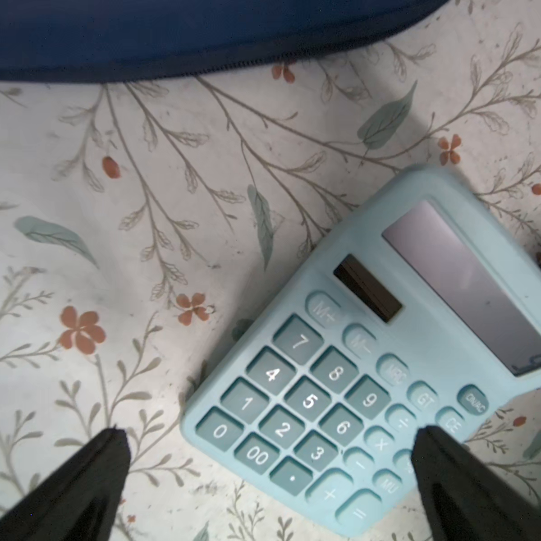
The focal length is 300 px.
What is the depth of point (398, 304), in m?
0.12
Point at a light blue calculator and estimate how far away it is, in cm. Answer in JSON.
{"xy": [419, 323], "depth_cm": 12.4}
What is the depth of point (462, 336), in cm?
12.6
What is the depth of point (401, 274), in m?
0.12
